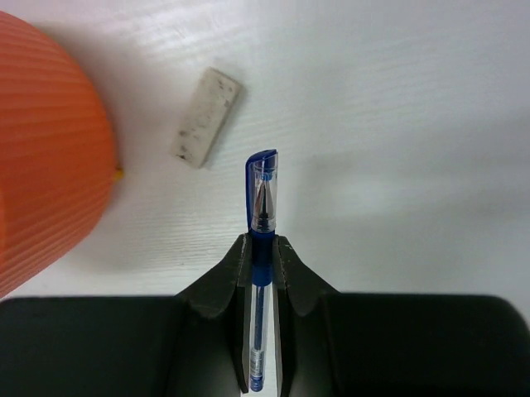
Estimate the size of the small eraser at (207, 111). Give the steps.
Physical size ≈ 5.2 cm
Opposite edges: (184, 160), (225, 75)
Apparent size = sqrt((225 - 184)^2 + (160 - 75)^2) = 94 px
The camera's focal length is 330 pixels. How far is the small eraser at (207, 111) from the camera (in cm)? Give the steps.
Distance from the camera = focal length * physical size / apparent size = 330 * 5.2 / 94 = 18.3 cm
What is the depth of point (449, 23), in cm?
15.5
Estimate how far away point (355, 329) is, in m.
0.031
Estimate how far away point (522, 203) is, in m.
0.175
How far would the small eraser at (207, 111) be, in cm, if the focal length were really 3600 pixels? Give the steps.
Distance from the camera = focal length * physical size / apparent size = 3600 * 5.2 / 94 = 199.1 cm
